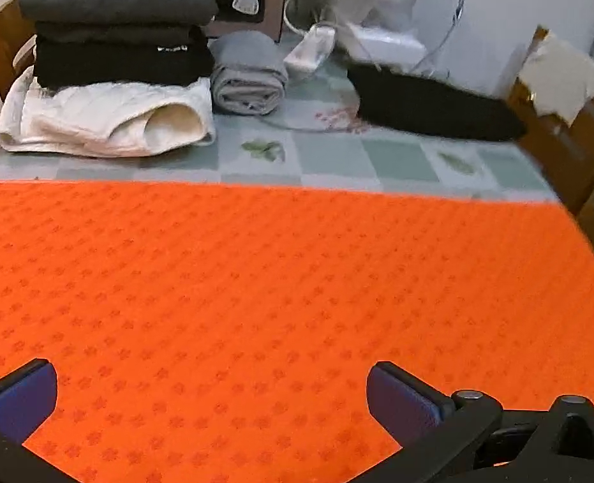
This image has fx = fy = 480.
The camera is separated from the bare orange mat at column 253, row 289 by 428 millimetres.
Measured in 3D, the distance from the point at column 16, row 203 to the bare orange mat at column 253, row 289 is 279 millimetres.
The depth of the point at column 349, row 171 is 599 millimetres.
